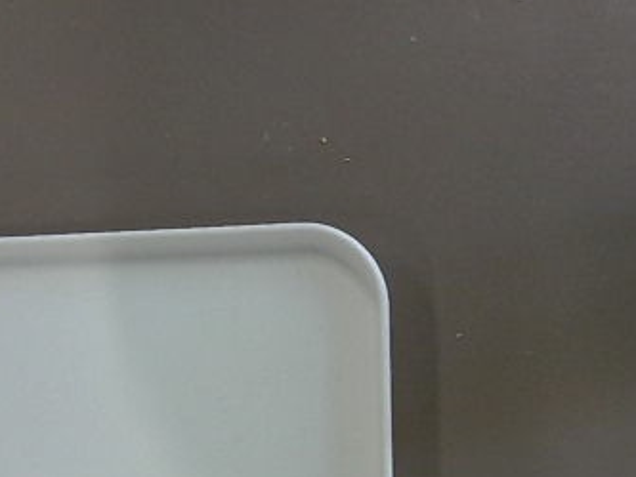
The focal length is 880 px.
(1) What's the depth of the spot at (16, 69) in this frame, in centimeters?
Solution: 40.9
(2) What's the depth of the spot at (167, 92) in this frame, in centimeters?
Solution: 38.9
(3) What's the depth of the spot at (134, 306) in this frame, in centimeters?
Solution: 37.5
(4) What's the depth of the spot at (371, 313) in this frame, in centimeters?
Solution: 34.9
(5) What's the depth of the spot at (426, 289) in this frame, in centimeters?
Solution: 34.7
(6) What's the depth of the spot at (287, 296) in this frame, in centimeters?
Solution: 35.9
